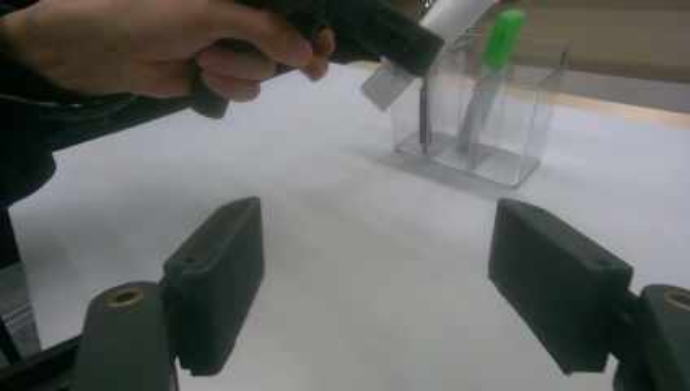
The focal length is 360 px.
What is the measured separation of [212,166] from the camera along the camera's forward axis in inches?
14.48

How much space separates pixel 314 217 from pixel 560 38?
64.20 inches

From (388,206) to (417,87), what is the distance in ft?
0.346

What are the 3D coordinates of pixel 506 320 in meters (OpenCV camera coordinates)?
(0.089, 0.068, 0.192)

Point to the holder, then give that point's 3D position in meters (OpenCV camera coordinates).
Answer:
[489,114], at (0.110, -0.061, 0.268)

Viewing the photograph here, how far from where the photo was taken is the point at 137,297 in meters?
0.062

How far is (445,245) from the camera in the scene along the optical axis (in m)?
0.243

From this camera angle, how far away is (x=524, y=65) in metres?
0.284

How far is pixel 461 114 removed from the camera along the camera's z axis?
0.933ft

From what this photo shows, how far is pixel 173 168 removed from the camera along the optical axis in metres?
0.371

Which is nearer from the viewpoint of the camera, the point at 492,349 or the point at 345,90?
the point at 492,349

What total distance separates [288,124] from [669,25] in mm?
1528

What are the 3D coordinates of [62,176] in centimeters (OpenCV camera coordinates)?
(-30.5, -2.0, 38.0)

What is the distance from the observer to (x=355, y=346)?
189mm

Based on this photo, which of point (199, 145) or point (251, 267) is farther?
point (199, 145)

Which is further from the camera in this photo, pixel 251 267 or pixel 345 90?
pixel 345 90

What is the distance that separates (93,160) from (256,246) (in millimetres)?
416

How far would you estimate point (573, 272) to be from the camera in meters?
0.070
